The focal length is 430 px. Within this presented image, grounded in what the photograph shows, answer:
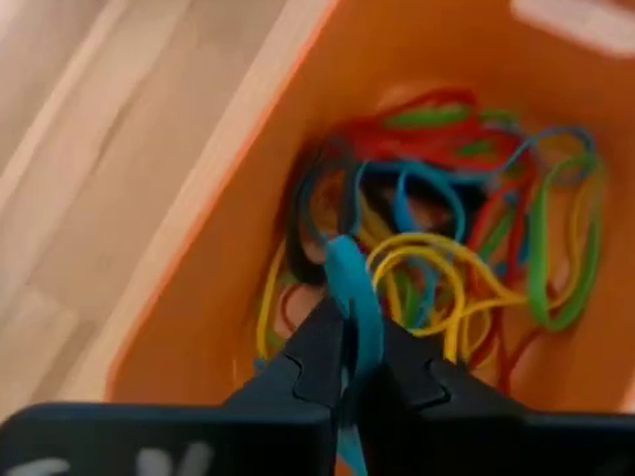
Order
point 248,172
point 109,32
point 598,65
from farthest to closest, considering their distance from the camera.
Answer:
point 109,32
point 598,65
point 248,172

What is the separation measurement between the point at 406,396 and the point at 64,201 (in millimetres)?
208

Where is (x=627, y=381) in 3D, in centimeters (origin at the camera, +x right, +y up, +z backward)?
(9.9, -4.6, -14.2)

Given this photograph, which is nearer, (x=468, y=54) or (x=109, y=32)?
(x=468, y=54)

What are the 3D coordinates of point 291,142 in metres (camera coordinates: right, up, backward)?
(-0.009, 0.034, -0.152)

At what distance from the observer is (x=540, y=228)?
0.605 ft

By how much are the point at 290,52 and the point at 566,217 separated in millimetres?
154

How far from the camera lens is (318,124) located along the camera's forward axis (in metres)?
0.17

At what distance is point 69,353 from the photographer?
19.3cm

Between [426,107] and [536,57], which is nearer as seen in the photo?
[536,57]

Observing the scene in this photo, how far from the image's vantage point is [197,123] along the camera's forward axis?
214mm

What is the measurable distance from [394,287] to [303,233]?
4.3cm

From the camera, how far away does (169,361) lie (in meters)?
0.14

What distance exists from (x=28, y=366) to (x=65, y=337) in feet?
0.07

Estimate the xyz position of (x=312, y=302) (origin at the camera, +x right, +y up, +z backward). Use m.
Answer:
(-0.002, -0.029, -0.193)

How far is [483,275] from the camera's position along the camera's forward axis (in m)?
0.17

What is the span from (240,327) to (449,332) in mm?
87

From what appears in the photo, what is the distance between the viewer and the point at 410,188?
0.18 meters

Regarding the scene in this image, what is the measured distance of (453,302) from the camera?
17.4 cm

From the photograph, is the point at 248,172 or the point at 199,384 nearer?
the point at 248,172

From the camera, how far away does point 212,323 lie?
6.32 inches

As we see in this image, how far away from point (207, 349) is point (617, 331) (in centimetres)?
15.0

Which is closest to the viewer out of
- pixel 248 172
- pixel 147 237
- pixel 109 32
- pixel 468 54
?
pixel 248 172
